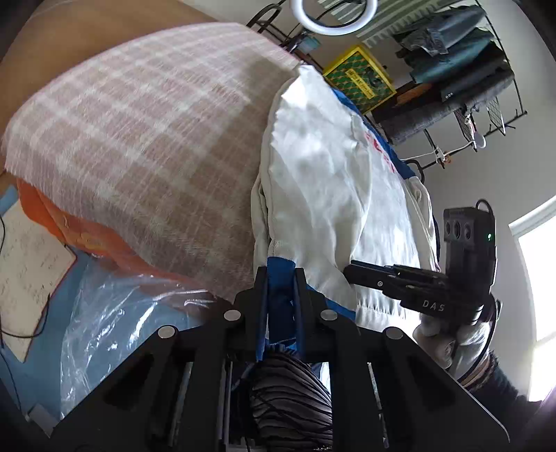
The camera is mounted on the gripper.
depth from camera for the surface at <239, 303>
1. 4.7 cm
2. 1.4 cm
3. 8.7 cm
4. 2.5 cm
3. 8.7 cm
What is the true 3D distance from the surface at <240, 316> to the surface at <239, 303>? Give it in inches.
0.5 in
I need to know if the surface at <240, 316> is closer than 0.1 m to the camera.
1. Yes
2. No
1. Yes
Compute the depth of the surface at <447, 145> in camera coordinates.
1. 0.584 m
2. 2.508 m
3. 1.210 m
3. 1.210 m
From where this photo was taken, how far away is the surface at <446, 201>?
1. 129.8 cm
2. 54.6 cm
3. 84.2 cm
1. 129.8 cm
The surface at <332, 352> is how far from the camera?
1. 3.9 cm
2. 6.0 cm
2. 6.0 cm
